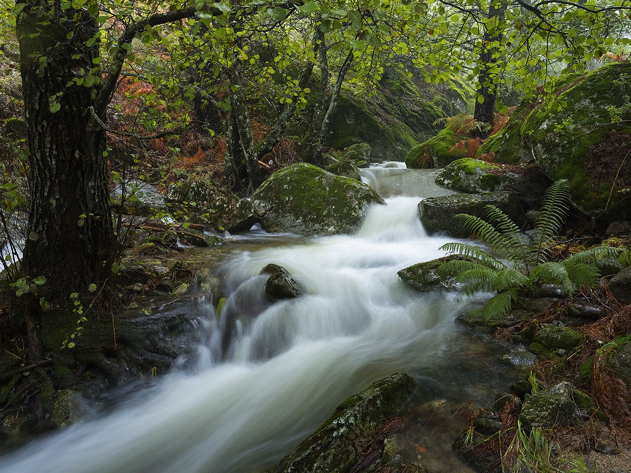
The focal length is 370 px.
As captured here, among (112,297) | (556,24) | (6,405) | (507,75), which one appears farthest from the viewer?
(507,75)

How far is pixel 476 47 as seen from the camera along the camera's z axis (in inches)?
117

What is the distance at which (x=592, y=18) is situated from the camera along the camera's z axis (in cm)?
222

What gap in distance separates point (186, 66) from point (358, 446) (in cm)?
332

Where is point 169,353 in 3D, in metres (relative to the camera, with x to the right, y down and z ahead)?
(-1.56, 1.26, 4.01)

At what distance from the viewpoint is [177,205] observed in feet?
13.3

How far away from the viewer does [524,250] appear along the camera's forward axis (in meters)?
5.08

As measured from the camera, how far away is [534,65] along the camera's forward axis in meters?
2.87

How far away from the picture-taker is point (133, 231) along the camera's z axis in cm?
433

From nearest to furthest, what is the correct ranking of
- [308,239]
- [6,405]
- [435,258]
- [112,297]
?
[6,405] < [112,297] < [435,258] < [308,239]

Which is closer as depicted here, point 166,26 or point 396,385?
point 396,385

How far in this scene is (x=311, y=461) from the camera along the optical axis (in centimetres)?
229

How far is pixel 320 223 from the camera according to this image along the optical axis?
326 inches

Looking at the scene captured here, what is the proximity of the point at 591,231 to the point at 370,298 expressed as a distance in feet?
12.0

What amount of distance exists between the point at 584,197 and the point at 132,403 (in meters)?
6.75

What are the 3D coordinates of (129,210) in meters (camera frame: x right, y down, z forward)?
(-2.29, -0.32, 4.64)

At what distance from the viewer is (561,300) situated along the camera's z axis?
4025 mm

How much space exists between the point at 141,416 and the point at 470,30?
4316 mm

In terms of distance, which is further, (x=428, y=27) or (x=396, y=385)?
(x=428, y=27)

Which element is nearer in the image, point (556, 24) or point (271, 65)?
point (556, 24)

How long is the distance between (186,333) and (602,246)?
4.96m

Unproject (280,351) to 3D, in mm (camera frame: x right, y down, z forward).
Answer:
(-422, 1392, 4508)

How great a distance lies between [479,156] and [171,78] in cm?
880
